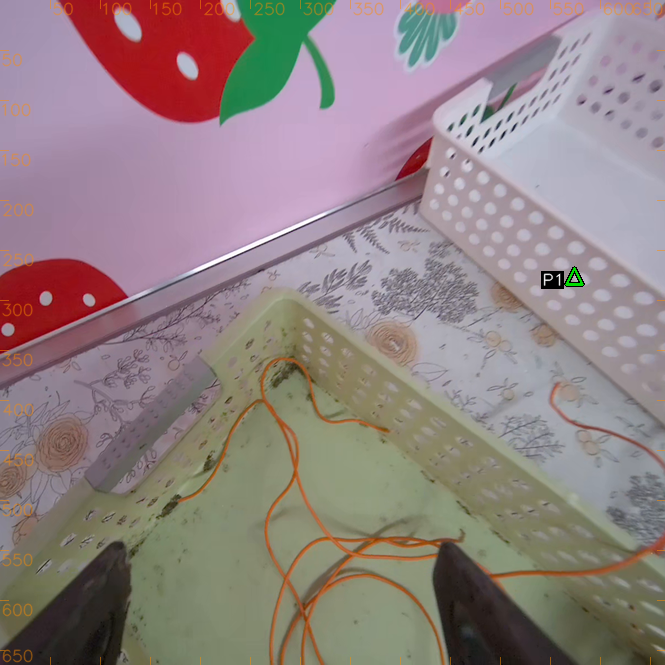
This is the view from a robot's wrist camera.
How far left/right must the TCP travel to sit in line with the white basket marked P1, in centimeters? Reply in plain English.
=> My estimate is 19.0 cm to the right.
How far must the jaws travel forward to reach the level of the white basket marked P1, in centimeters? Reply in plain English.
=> Approx. 16.9 cm.
